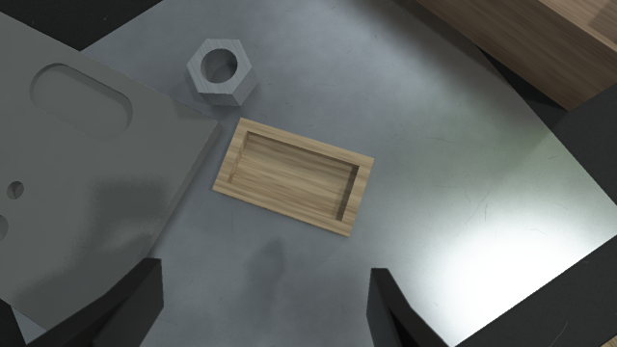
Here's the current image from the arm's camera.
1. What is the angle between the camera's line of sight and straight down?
13°.
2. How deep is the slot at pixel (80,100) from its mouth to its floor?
3 mm.
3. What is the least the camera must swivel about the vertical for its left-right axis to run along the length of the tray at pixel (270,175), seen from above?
19°.
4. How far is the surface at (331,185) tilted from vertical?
90°.
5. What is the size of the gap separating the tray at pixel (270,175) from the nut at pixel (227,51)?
15 mm.
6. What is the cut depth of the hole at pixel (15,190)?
6 mm.
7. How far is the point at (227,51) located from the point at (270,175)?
88 mm.
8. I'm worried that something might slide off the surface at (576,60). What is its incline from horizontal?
90°.
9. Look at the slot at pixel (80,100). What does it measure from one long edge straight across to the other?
36 mm.
